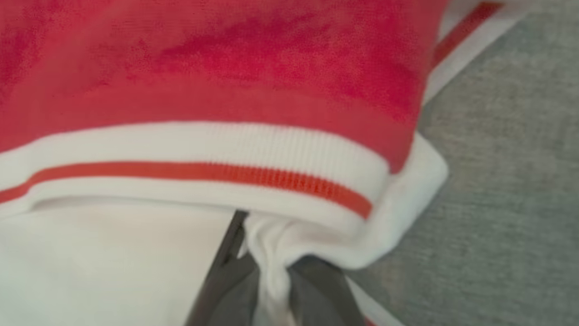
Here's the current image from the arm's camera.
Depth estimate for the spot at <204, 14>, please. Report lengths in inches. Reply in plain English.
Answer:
Depth: 3.6 inches.
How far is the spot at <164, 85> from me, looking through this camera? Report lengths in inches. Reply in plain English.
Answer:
Around 3.8 inches.
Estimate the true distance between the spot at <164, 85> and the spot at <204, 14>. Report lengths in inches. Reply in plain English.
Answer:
It's about 0.7 inches.
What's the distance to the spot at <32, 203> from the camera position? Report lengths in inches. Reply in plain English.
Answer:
It's about 4.1 inches away.
